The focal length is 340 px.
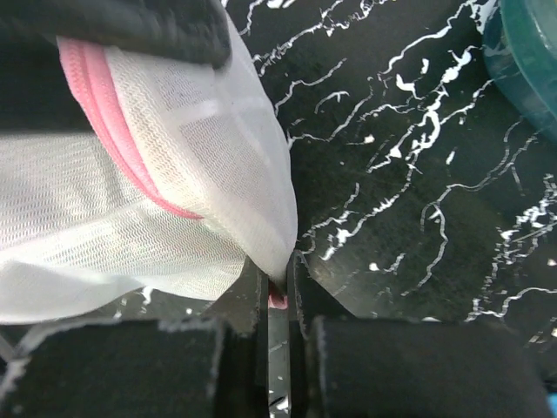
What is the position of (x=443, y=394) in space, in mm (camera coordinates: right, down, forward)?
(14, 16, 29)

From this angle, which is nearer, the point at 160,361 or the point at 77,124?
the point at 160,361

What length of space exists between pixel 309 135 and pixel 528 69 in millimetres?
129

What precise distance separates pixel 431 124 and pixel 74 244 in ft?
0.756

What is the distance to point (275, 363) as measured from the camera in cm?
23.6

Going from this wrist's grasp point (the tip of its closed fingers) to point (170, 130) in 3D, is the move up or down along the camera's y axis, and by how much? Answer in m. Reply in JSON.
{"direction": "up", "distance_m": 0.040}

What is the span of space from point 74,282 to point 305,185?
0.154m

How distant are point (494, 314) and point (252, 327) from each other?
22.8 cm

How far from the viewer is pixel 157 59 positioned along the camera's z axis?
0.085m

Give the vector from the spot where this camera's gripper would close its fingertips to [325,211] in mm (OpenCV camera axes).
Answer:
(33, -20, 91)

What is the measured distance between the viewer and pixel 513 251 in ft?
0.781

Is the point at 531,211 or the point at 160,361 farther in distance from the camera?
the point at 531,211

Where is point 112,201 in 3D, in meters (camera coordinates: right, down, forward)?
(-0.064, -0.004, 0.129)

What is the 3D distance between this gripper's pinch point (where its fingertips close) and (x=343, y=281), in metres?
0.104

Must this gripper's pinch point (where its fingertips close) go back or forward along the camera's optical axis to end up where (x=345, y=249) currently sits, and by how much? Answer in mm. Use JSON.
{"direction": "forward", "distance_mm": 90}

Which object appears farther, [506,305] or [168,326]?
[506,305]

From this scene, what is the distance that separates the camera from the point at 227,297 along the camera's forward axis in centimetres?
9.2

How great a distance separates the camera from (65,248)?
124mm

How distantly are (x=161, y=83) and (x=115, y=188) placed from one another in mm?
62

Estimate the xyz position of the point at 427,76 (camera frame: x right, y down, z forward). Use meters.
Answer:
(0.105, -0.099, 0.244)

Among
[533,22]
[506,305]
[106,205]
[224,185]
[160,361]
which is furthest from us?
[506,305]

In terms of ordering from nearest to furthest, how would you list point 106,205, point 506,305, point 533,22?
1. point 106,205
2. point 533,22
3. point 506,305

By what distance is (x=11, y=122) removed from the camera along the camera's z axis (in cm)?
9.5

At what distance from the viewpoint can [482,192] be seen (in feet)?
0.788

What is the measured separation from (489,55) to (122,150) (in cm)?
26.1

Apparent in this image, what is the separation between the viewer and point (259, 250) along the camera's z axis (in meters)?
0.114

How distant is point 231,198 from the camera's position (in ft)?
0.332
